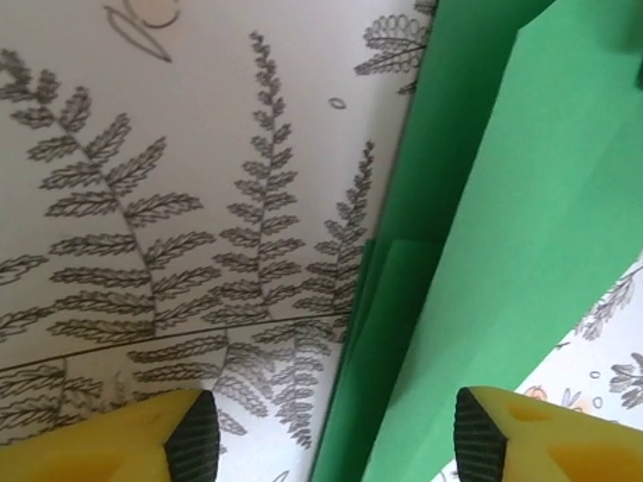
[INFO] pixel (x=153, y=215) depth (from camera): 3.2 inches
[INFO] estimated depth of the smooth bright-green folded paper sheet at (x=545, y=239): 4.8 inches
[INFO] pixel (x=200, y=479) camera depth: 3.4 inches
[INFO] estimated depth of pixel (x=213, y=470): 3.7 inches
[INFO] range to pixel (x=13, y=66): 2.6 inches
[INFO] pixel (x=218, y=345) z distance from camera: 3.7 inches
